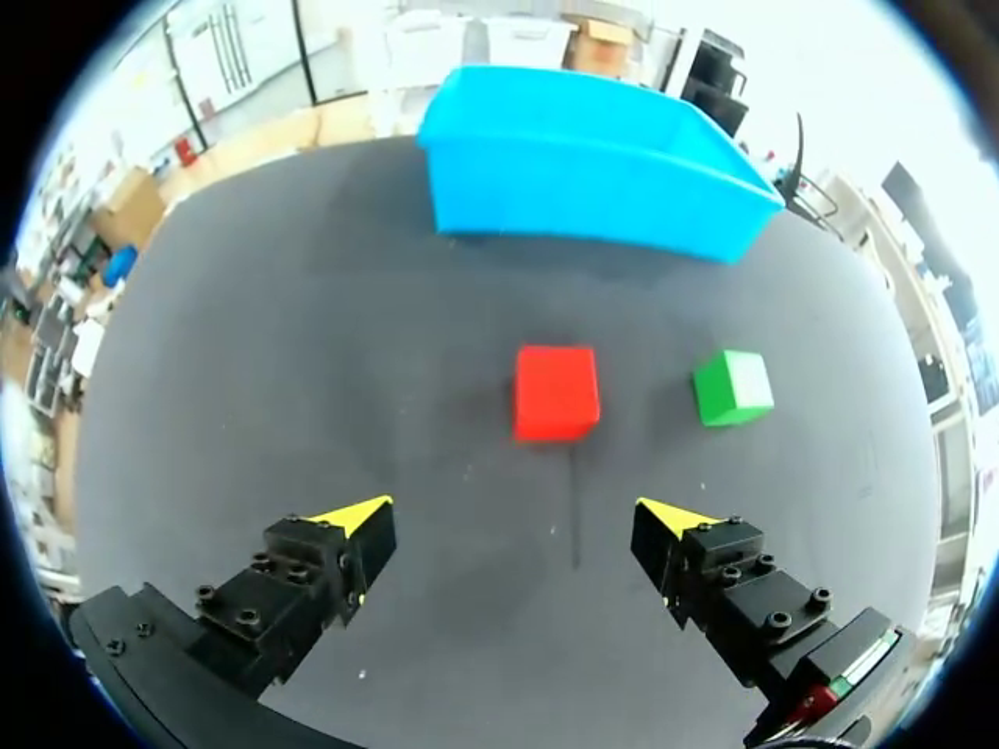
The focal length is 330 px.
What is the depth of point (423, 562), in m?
0.12
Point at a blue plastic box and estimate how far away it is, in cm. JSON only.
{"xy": [536, 152], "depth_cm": 13.3}
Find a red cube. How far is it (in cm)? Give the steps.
Location: (556, 398)
Opposite edges: (515, 394), (597, 394)
Span in the image = 597 - 515 = 82 px
True span ≈ 3.0 cm
Depth = focal length * true span / span in the image = 330 * 3.0 / 82 = 12.1 cm
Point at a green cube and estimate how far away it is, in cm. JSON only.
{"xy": [729, 383], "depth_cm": 13.1}
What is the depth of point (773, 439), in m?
0.15
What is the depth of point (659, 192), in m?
0.15
